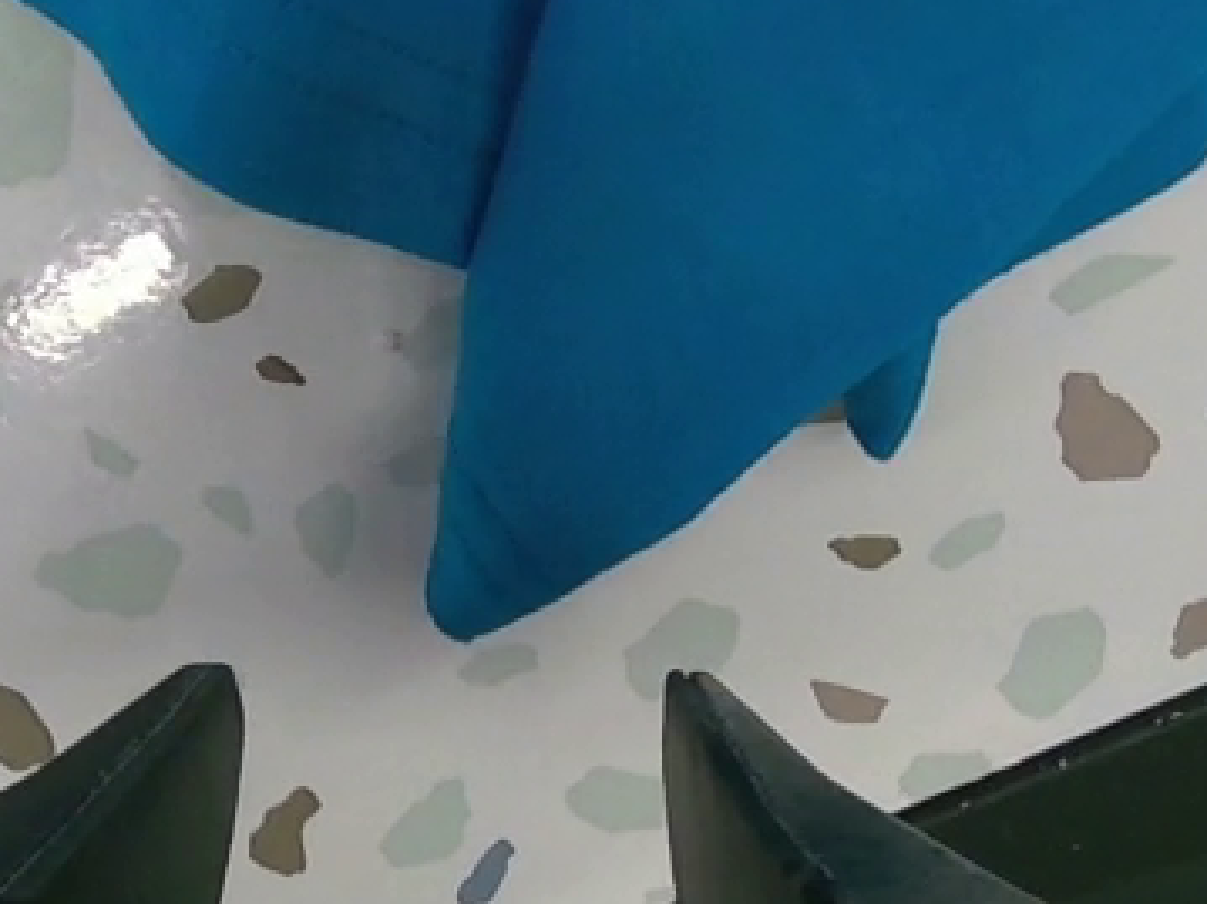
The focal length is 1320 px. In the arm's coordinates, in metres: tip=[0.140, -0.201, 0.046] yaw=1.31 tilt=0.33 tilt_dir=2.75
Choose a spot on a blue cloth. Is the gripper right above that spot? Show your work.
Blue cloth: pixel (724, 5)
Where the gripper would land: (445, 590)
Gap right in the picture ≈ 0.028 m
Gap up in the picture ≈ 0.072 m
Picture right, in the arm's axes = (cos(yaw), sin(yaw)) = (cos(1.31), sin(1.31)) = (0.258, 0.966)
Picture up, in the arm's axes = (-sin(yaw), cos(yaw)) = (-0.966, 0.258)
Move = gap right × picture right + gap up × picture up = 0.028 × (0.258, 0.966) + 0.072 × (-0.966, 0.258) = (-0.062, 0.046) m
Target = tip + move = (0.140, -0.201) + (-0.062, 0.046) = (0.078, -0.155) m
Distance to move = √((-0.062)² + 0.046²) = 0.077 m
Lined up (within 0.02 m)? 0.077 ≥ 0.02, so no
